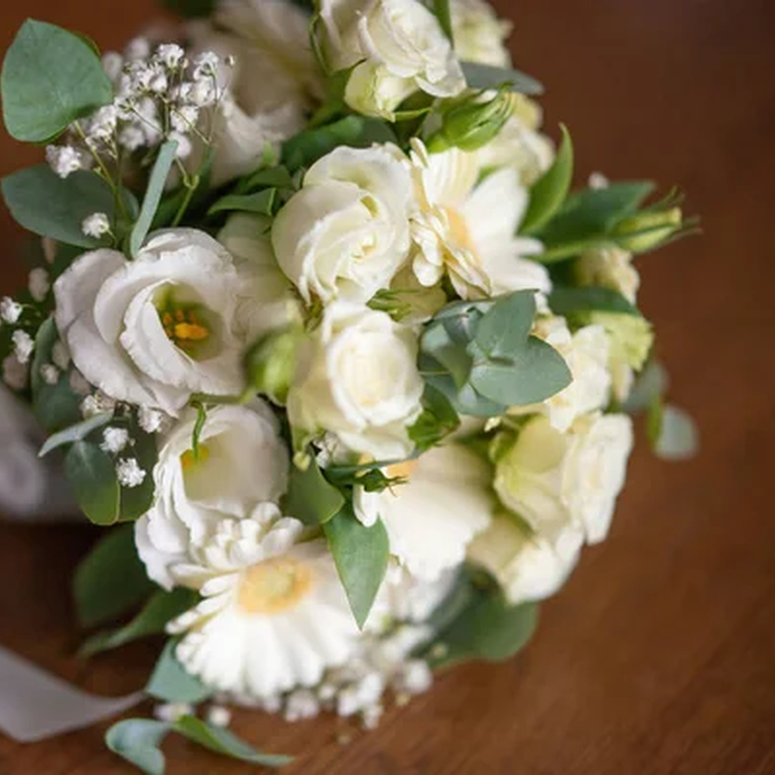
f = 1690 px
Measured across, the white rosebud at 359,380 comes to 2.0 inches.
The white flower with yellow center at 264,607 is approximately 2.9 inches in width.
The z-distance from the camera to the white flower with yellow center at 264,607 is 25.8 inches.
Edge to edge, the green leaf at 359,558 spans 0.8 inches.
